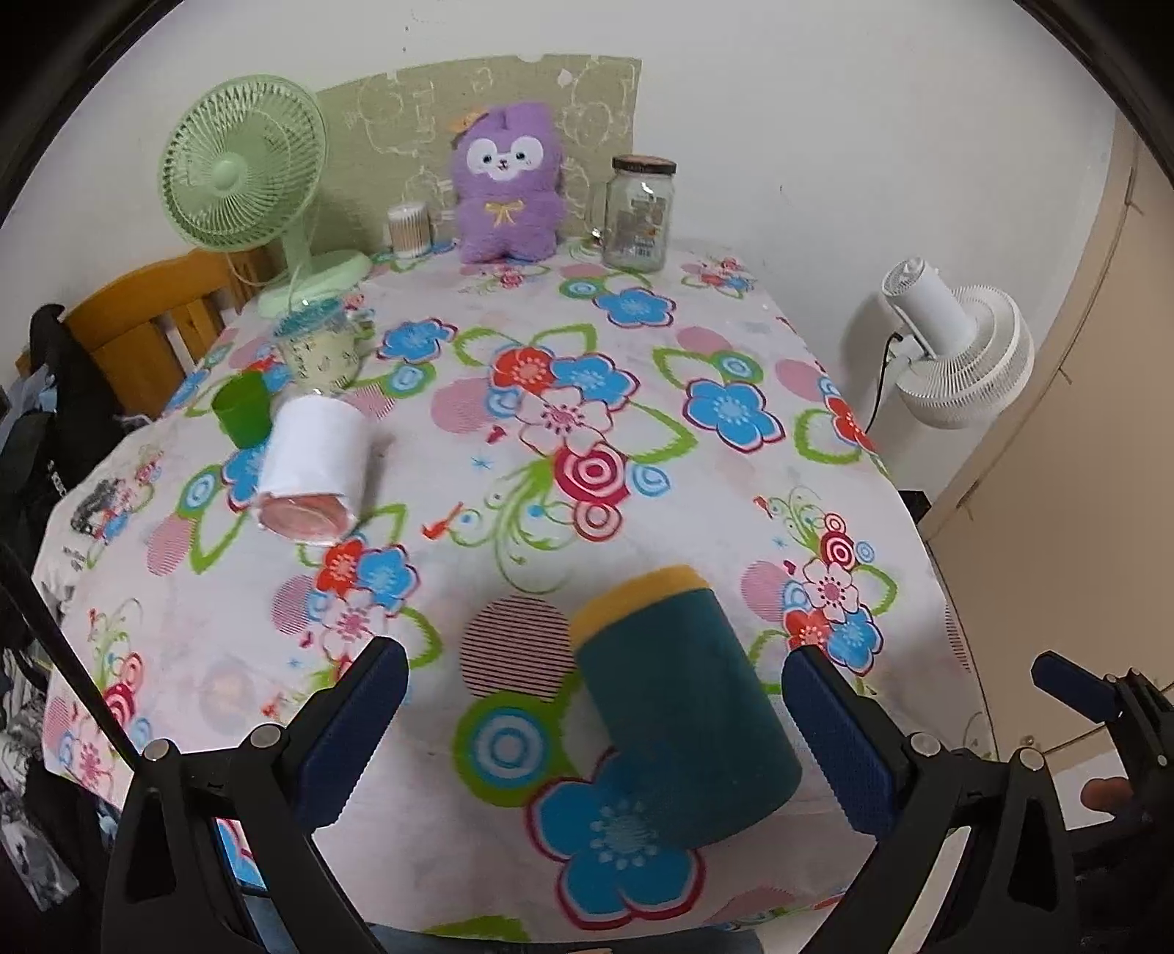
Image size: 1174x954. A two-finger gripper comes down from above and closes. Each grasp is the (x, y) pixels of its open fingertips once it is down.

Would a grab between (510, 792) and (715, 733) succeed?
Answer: No

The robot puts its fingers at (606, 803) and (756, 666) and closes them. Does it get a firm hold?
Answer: Yes

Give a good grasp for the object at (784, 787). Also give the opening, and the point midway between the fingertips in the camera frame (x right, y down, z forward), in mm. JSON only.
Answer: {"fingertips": [[588, 756], [760, 673]], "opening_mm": 85, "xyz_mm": [38, 85, 174]}

